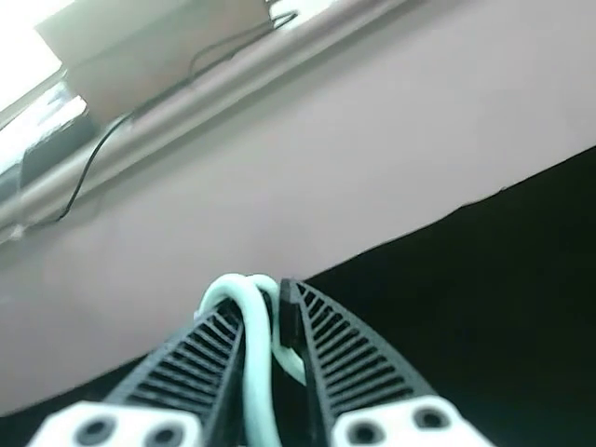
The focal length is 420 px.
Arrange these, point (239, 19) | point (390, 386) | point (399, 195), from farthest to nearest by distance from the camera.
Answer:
point (399, 195) > point (239, 19) > point (390, 386)

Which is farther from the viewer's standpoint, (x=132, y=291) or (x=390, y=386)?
(x=132, y=291)

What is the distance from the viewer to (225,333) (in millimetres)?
112

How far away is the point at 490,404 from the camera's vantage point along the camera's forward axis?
0.329 m

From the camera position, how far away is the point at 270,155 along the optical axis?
0.419 metres

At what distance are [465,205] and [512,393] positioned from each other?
0.224 meters

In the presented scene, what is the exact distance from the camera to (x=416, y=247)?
19.40 inches

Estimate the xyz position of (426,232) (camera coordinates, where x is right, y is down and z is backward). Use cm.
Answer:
(14.2, 1.0, -50.4)

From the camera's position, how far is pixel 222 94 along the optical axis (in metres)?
0.361

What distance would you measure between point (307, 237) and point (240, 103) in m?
0.180

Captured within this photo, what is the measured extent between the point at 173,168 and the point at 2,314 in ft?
1.067

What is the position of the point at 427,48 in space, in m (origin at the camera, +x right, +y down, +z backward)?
(0.105, -0.152, -0.367)

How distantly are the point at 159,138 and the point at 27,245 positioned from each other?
0.214 meters

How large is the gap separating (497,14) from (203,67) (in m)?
0.255

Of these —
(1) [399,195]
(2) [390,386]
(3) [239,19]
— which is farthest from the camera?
(1) [399,195]

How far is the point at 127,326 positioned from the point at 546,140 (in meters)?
0.557

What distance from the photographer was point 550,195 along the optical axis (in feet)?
1.485

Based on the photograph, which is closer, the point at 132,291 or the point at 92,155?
the point at 92,155

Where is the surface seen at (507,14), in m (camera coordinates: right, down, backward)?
(0.170, -0.179, -0.359)

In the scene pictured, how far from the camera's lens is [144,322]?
56.8 centimetres

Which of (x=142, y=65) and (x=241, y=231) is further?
(x=241, y=231)

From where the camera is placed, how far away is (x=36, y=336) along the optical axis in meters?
0.562

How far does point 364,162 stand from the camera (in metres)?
0.432
